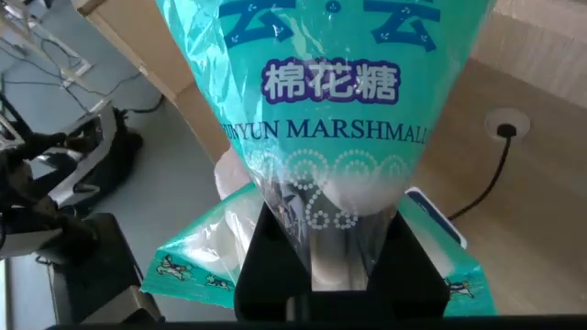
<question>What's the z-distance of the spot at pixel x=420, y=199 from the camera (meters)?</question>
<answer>0.390 m.</answer>
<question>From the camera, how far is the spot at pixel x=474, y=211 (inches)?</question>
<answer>16.1 in.</answer>
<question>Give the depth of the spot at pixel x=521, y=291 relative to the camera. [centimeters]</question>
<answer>34.8 cm.</answer>
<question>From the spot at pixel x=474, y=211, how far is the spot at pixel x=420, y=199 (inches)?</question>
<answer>3.4 in.</answer>
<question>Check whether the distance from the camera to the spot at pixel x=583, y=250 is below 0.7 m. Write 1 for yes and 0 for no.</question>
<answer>1</answer>
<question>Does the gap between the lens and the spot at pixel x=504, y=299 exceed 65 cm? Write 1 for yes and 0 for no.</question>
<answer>0</answer>
